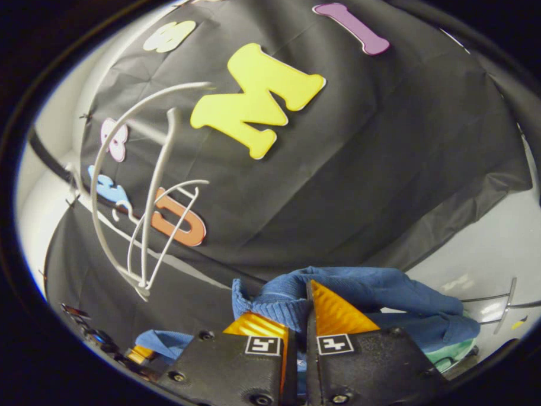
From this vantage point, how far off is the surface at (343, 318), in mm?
80mm

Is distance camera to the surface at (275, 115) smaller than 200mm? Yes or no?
no

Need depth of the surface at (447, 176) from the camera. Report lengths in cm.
56.0cm

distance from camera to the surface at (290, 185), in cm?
62.8cm

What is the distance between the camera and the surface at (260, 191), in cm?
65.0cm

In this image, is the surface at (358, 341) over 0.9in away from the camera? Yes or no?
yes

